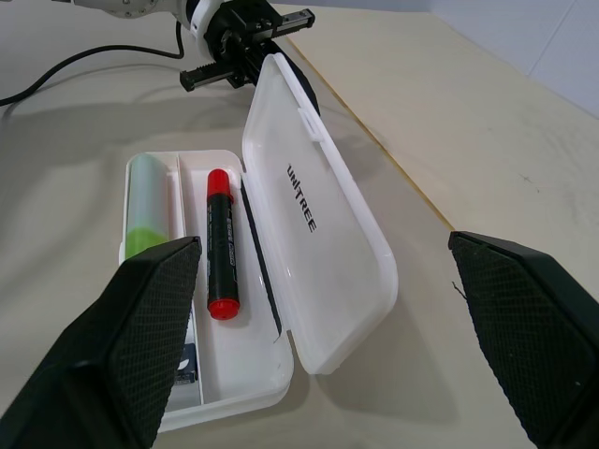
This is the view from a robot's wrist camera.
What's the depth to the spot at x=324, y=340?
16.9 cm
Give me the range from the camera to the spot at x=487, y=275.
8.4 cm
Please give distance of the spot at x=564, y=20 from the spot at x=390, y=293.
66.9 cm
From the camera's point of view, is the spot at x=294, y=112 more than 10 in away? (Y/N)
N
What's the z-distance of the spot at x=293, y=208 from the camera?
21.1 cm
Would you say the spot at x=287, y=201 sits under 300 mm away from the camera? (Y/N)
Y
